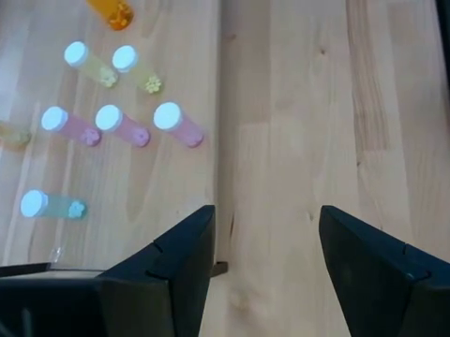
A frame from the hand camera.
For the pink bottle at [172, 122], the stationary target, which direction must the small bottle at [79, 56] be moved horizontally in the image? right
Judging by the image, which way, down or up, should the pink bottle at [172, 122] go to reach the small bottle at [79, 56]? up
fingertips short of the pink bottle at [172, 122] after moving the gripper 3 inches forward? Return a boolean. true
